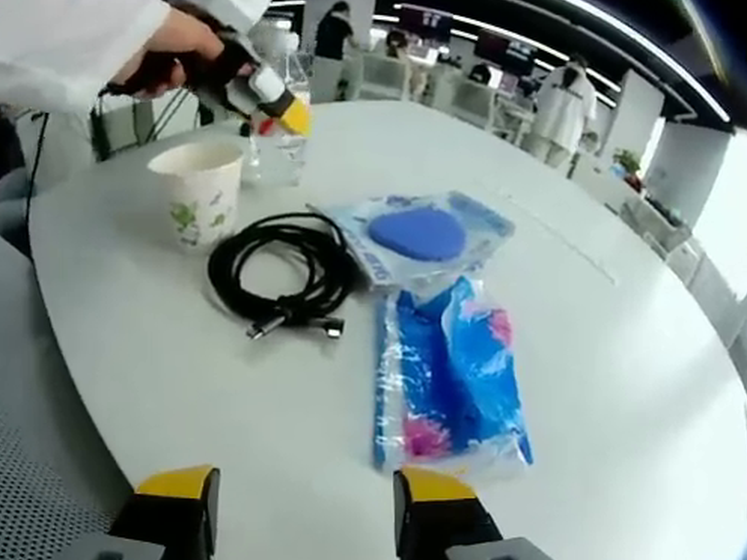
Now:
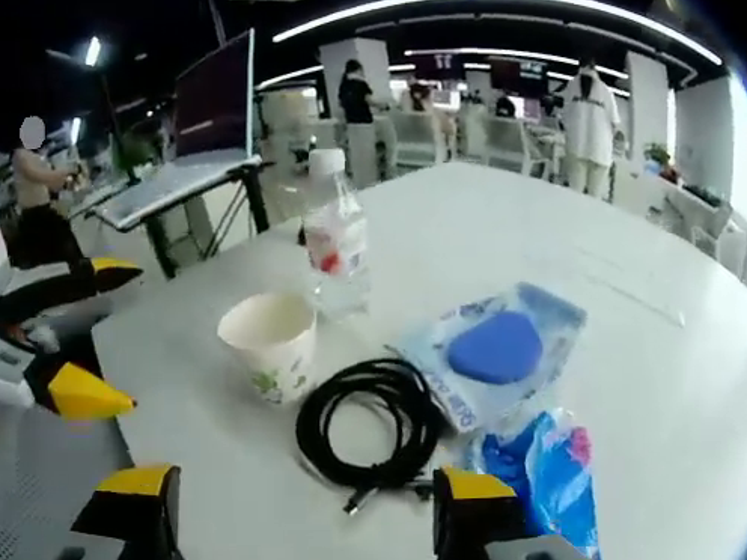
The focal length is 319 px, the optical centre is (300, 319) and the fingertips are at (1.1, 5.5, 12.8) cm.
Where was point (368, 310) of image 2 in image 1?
[298, 184]
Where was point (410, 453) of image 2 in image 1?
[321, 301]
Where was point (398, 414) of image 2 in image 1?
[313, 266]
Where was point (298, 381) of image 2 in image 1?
[216, 219]
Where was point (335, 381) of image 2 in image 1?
[254, 228]
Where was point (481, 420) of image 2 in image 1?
[396, 279]
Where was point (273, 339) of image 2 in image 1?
[197, 167]
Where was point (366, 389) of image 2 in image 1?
[285, 240]
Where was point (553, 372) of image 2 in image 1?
[475, 263]
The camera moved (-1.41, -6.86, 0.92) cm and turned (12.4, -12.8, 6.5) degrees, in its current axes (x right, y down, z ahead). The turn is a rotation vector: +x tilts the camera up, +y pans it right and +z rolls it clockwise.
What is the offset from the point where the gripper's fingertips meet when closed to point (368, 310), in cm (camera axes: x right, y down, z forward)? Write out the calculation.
Match in image 1: (298, 184)
Lens distortion: too large to triangulate
Depth: about 35.5 cm
Right of the camera = (x - centre x) * depth / focal length = (368 - 300) * 35.5 / 319 = 7.6 cm
Down from the camera = (y - centre y) * depth / focal length = (310 - 319) * 35.5 / 319 = -1.0 cm
From the fingertips = (right, down, depth) - fingertips = (7.6, -1.0, 35.5) - (1.1, 5.5, 12.8) = (6.5, -6.5, 22.7) cm
Is that point where the fingertips would close? no
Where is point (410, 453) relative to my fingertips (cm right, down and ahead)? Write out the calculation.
Match in image 1: (321, 301)
Lens distortion: too large to triangulate
Depth: about 19.9 cm
Right of the camera: about 7.6 cm
Down from the camera: about 9.4 cm
From the fingertips = (right, down, depth) - fingertips = (7.6, 9.4, 19.9) - (1.1, 5.5, 12.8) = (6.5, 3.9, 7.1) cm
Is that point where the fingertips would close? no
